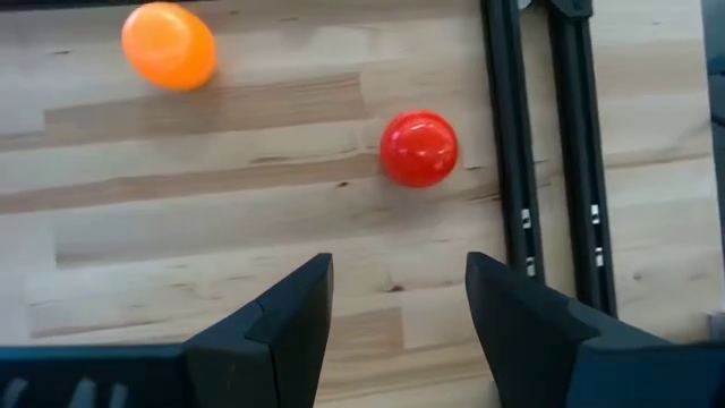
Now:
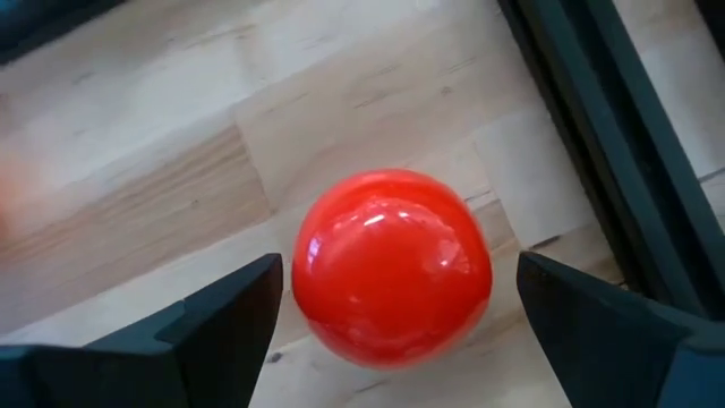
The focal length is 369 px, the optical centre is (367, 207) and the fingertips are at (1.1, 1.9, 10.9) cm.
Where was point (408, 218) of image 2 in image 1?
[435, 130]
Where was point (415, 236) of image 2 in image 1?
[436, 138]
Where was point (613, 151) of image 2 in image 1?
[510, 135]
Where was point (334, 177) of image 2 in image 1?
[397, 111]
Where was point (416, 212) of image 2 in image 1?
[440, 127]
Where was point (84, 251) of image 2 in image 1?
[262, 104]
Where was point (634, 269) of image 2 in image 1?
[503, 189]
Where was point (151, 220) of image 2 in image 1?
[303, 101]
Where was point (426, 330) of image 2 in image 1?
[429, 171]
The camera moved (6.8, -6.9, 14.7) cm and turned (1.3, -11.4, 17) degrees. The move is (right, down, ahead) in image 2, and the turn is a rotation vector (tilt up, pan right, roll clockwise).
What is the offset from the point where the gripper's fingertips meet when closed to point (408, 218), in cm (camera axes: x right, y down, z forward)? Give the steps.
Same point in image 1: (435, 130)
Lens distortion: small
Without the rotation = (435, 130) rotated by (-1.3, 11.4, -17) degrees = (487, 106)
Parallax in y = 106 - 218 = -112 px
Pixels from centre = 106 - 207 = -101 px
Depth = (focal length * move down - pixels from centre * move ahead) / parallax = (369 * (-6.9) - (-101) * 14.7) / (-112) = (-2546.1 - (-1484.7)) / (-112) = -1061.4 / (-112) = 9.5 cm
Right of the camera = (x - centre x) * depth / focal length = (408 - 367) * 9.5 / 369 = 1.1 cm
Down from the camera = (y - centre y) * depth / focal length = (218 - 207) * 9.5 / 369 = 0.3 cm
Offset = (right, down, depth) - fingertips = (1.1, 0.3, 9.5) - (1.1, 1.9, 10.9) = (0.0, -1.6, -1.4) cm
Between the fingers? no
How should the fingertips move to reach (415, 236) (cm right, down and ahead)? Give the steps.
Same point in image 1: (436, 138)
Lens distortion: small
Without the rotation = (436, 138) rotated by (-1.3, 11.4, -17) degrees = (491, 114)
Parallax in y = 114 - 236 = -122 px
Pixels from centre = 114 - 207 = -93 px
Depth = (focal length * move down - pixels from centre * move ahead) / parallax = (369 * (-6.9) - (-93) * 14.7) / (-122) = (-2546.1 - (-1367.1)) / (-122) = -1179 / (-122) = 9.7 cm
Right of the camera = (x - centre x) * depth / focal length = (415 - 367) * 9.7 / 369 = 1.3 cm
Down from the camera = (y - centre y) * depth / focal length = (236 - 207) * 9.7 / 369 = 0.8 cm
Offset = (right, down, depth) - fingertips = (1.3, 0.8, 9.7) - (1.1, 1.9, 10.9) = (0.2, -1.1, -1.2) cm
Between the fingers? maybe
